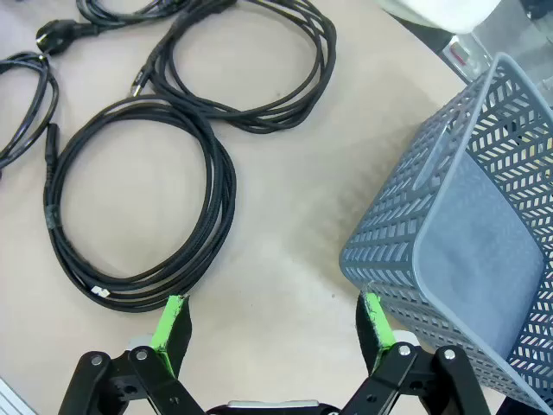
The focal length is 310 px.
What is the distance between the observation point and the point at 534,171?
249 millimetres

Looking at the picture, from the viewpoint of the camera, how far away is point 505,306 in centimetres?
29.4

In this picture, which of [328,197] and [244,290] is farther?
[328,197]

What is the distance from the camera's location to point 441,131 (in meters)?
0.213

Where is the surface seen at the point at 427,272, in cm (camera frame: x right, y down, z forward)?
(14.7, 5.6, 27.7)

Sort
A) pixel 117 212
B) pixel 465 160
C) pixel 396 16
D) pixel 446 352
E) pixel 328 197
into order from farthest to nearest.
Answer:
pixel 396 16 → pixel 465 160 → pixel 328 197 → pixel 117 212 → pixel 446 352

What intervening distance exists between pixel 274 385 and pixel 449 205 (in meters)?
0.245

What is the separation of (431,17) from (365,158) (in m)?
0.231

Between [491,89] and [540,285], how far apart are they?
0.915 feet

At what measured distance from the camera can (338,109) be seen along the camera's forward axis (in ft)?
0.941

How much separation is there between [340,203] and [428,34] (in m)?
0.284

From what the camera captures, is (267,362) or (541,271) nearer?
(267,362)

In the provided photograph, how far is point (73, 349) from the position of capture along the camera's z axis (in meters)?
0.213

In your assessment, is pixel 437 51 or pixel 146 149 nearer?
pixel 146 149

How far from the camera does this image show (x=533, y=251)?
31.4 centimetres

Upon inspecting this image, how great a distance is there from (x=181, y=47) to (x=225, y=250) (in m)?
0.199

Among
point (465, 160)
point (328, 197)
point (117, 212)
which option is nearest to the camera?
point (117, 212)

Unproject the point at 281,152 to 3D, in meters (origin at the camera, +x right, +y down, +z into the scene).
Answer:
(0.005, -0.054, 0.270)

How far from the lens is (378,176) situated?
28.5 centimetres

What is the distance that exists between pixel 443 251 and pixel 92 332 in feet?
1.102

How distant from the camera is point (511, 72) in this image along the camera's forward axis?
0.630 ft

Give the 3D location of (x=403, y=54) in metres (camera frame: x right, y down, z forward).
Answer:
(0.151, -0.189, 0.315)

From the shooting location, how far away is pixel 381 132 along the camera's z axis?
0.960ft
